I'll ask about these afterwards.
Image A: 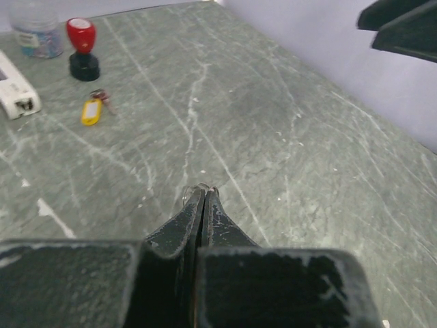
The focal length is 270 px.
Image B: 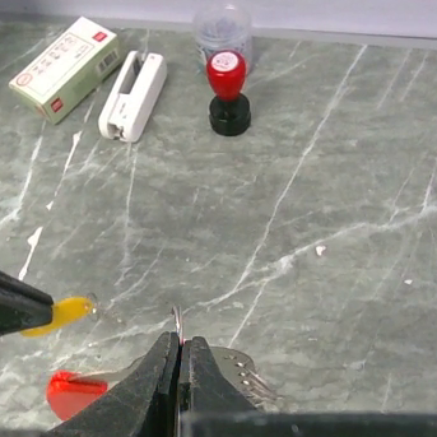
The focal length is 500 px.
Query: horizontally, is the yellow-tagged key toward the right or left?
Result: left
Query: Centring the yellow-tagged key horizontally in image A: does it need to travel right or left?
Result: right
